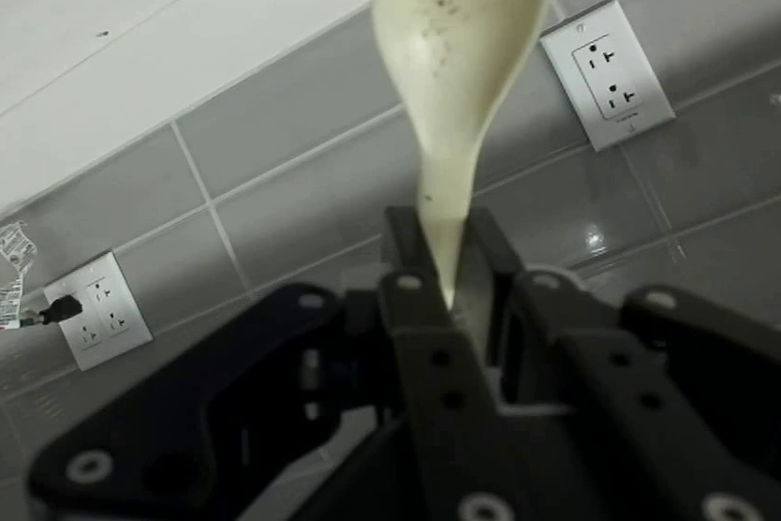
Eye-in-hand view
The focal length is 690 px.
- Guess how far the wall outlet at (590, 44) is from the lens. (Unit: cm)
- approx. 58.4 centimeters
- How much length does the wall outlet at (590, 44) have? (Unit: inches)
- approx. 4.4 inches
